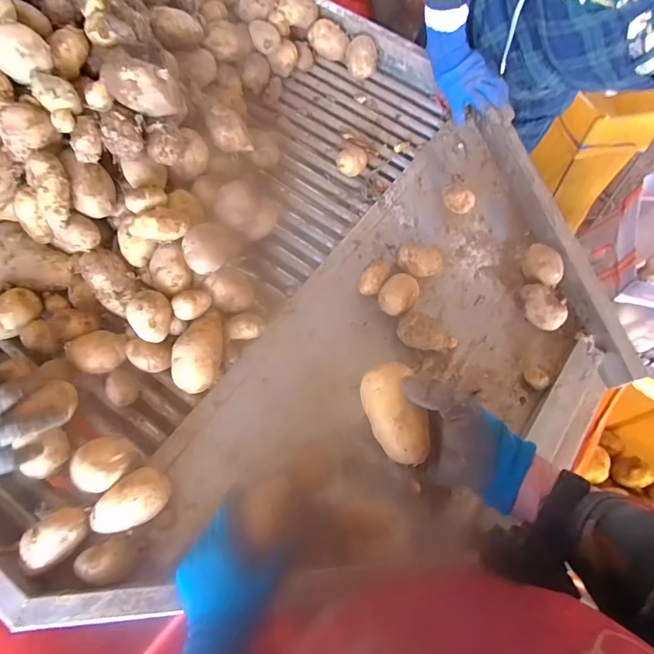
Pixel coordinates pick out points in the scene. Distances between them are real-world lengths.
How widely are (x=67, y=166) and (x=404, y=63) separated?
614mm

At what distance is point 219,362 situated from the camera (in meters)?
0.533

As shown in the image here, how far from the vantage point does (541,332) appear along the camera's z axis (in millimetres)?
603

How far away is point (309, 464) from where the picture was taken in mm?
528

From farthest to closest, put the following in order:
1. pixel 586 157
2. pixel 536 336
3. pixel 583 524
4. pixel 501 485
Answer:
pixel 586 157
pixel 536 336
pixel 501 485
pixel 583 524

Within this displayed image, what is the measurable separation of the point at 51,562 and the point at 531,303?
662 mm

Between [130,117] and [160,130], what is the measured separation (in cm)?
3.9

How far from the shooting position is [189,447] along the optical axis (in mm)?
519

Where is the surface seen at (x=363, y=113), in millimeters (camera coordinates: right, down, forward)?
(68, -398, 773)

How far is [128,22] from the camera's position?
0.557 m

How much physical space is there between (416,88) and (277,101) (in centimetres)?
26.9

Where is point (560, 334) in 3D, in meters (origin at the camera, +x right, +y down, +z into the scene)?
(0.343, 0.011, 0.609)

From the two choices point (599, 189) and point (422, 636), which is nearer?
point (422, 636)

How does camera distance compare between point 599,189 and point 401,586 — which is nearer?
point 401,586

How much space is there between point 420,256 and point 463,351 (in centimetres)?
15.1

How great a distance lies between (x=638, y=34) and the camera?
0.569m

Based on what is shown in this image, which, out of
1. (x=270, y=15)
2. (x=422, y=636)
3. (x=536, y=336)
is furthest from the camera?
(x=270, y=15)

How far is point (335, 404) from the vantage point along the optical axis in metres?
0.554

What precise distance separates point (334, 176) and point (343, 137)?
0.308 ft

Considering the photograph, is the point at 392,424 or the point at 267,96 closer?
the point at 392,424

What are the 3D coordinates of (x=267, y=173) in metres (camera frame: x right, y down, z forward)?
(-0.098, -0.252, 0.678)

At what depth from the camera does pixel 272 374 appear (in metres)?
0.562

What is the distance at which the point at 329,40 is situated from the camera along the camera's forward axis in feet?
2.599
